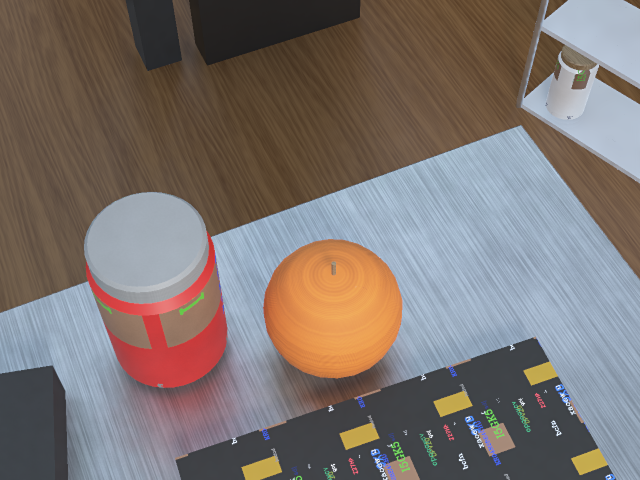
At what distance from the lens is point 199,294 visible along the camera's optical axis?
48.8 centimetres

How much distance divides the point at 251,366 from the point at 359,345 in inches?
3.27

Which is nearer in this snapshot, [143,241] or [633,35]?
[143,241]

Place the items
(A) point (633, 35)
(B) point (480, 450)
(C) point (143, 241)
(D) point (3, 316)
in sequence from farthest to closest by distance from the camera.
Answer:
(A) point (633, 35) > (D) point (3, 316) > (B) point (480, 450) > (C) point (143, 241)

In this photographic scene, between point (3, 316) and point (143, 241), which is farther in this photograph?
point (3, 316)

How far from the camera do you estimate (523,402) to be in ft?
1.737

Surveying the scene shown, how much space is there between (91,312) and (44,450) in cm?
10.8

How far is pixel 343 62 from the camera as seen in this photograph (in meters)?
1.957

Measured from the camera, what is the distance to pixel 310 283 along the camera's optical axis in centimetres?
51.0

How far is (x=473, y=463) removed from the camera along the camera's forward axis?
0.509 meters

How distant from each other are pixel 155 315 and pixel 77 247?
1.261 meters

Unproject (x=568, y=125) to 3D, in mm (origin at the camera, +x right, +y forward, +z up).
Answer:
(486, 1844, 224)

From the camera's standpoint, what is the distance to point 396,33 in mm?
2006

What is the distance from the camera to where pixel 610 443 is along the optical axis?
53.4 cm

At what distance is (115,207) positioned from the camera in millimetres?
493

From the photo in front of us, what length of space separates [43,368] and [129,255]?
0.323 feet

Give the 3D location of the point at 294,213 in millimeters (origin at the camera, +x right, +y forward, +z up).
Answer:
(-17, 626, 18)

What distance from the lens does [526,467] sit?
19.98 inches

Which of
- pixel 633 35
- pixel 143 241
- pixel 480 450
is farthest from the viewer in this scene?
pixel 633 35

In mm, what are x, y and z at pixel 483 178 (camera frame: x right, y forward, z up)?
(111, 643, 42)

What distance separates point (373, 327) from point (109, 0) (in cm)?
172.8
